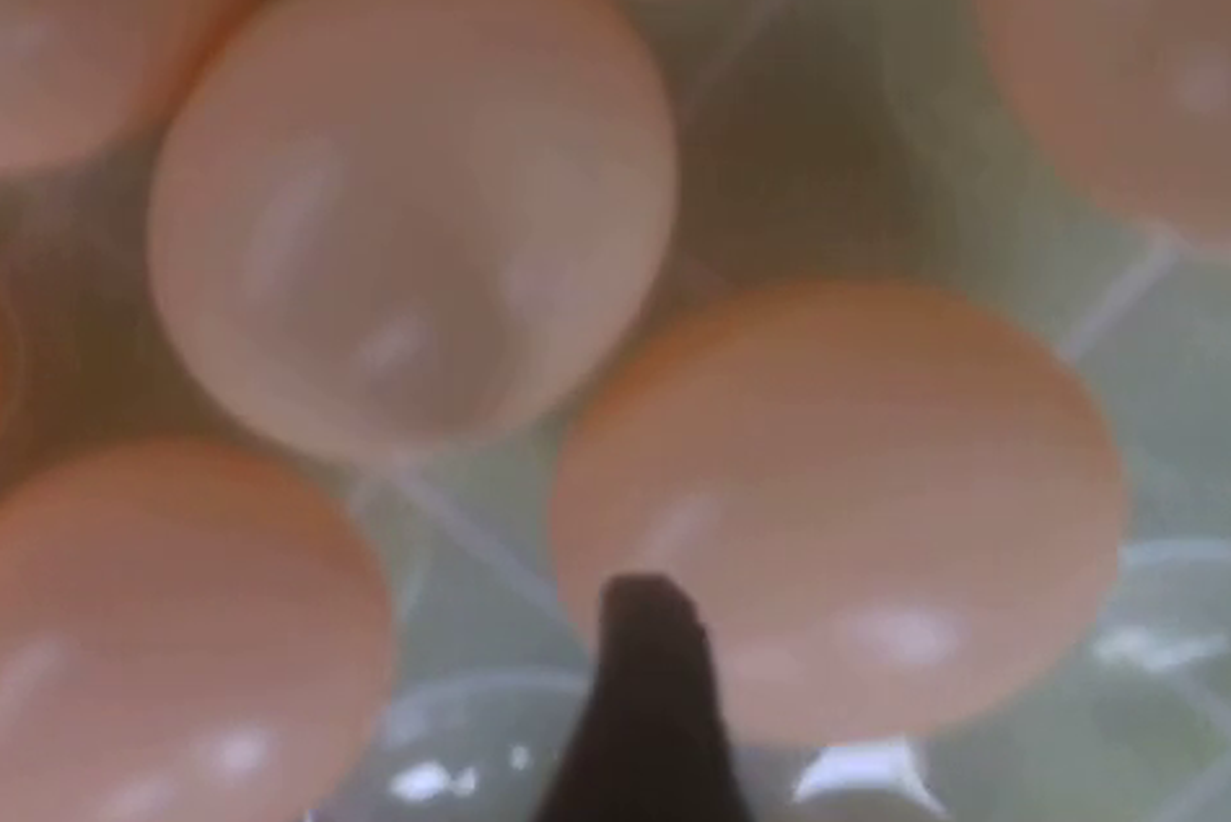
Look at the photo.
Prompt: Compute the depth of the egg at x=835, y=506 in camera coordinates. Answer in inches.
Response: The camera sees the egg at x=835, y=506 at a depth of 5.6 inches.

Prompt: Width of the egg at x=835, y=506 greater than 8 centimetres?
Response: nope

